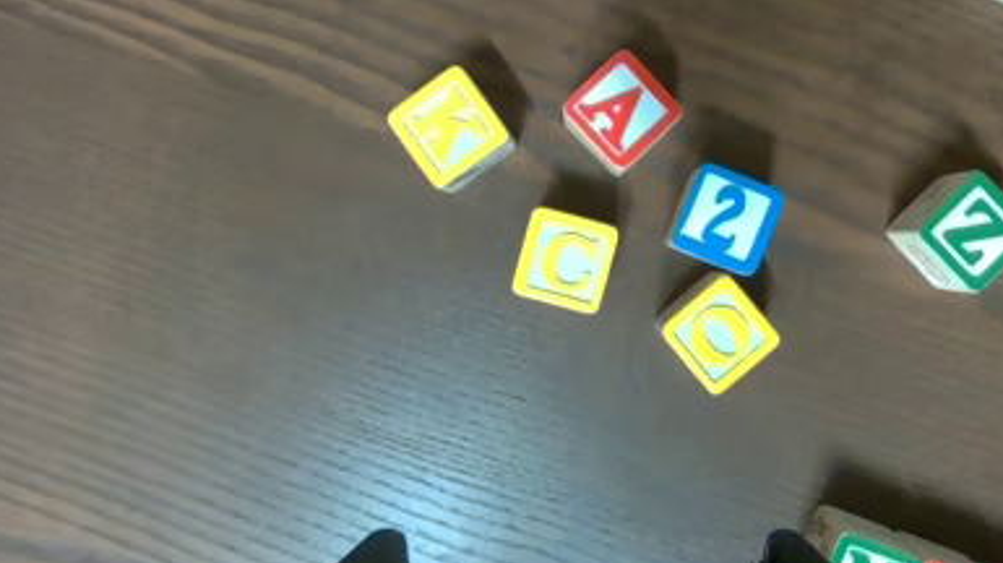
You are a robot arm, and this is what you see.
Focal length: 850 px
Looking at the yellow-faced cube seen at x=720, y=334, how wide is it in millimetres? Answer: 29 mm or so.
From where this photo was taken, how far away is the green-edged cube seen at x=960, y=230 in millimetres? Answer: Approximately 278 mm.
